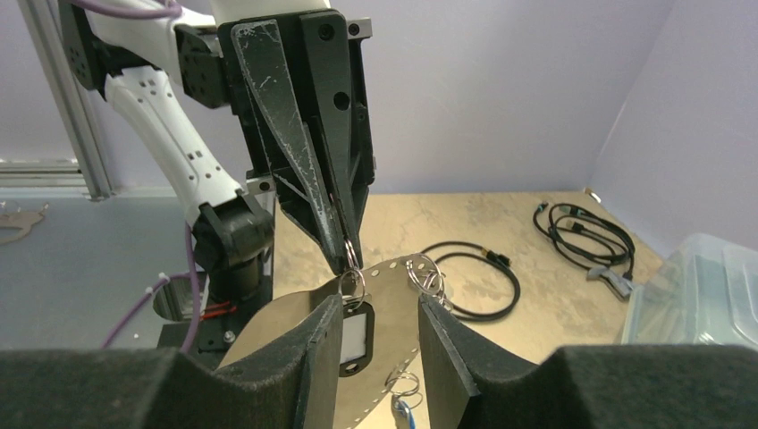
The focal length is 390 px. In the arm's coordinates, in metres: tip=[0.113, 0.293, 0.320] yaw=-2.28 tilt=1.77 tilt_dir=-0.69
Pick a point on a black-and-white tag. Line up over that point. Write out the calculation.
Black-and-white tag: pixel (355, 335)
Going straight down, the gripper lands at: (372, 356)
Offset right in the picture: about -0.008 m
Offset up in the picture: about 0.005 m
Picture right, in the arm's axes = (cos(yaw), sin(yaw)) = (cos(-2.28), sin(-2.28)) = (-0.651, -0.759)
Picture up, in the arm's axes = (-sin(yaw), cos(yaw)) = (0.759, -0.651)
Move = offset right * picture right + offset up * picture up = -0.008 * (-0.651, -0.759) + 0.005 * (0.759, -0.651) = (0.009, 0.003) m
Goal = tip + move = (0.113, 0.293) + (0.009, 0.003) = (0.122, 0.296) m
Distance to move = sqrt(0.009^2 + 0.003^2) = 0.009 m
Lined up already (within 0.02 m)? 0.009 < 0.02, so yes
